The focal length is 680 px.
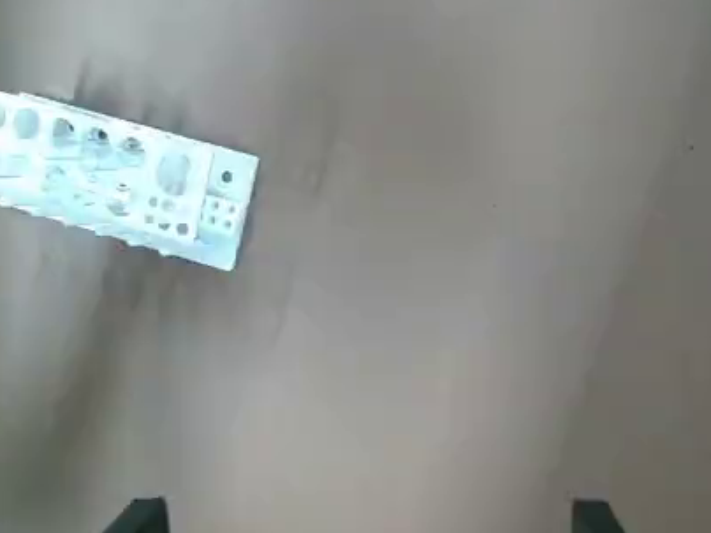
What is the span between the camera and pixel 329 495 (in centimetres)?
59.0

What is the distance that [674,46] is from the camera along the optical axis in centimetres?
49.4

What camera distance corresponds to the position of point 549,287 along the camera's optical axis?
1.746ft

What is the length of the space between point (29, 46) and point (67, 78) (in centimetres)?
4.4

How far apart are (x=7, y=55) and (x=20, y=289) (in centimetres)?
20.4

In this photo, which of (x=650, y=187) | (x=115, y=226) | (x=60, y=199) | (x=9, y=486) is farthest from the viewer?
(x=9, y=486)

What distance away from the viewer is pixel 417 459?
1.871ft

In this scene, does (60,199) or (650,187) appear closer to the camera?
(650,187)

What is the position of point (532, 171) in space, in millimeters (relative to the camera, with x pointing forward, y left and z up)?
(526, -139, 75)

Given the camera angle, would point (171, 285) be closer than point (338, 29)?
No

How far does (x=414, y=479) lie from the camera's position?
57.2cm

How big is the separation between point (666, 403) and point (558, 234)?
16.0 cm

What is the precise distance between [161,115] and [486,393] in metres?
0.358

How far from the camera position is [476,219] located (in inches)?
21.25

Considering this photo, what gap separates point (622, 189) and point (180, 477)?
1.480ft

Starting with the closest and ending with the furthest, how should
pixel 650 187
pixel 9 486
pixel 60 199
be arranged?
pixel 650 187 → pixel 60 199 → pixel 9 486

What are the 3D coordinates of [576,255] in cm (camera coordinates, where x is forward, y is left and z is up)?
(52.5, -17.4, 0.8)

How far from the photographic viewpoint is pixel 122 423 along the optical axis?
0.626 m

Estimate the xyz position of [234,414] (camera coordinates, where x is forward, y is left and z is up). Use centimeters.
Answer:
(60.2, 10.3, -12.8)

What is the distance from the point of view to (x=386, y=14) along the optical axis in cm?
53.9

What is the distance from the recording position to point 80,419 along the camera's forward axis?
634 millimetres

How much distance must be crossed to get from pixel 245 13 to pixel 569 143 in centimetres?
28.2

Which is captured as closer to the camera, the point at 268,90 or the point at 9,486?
the point at 268,90
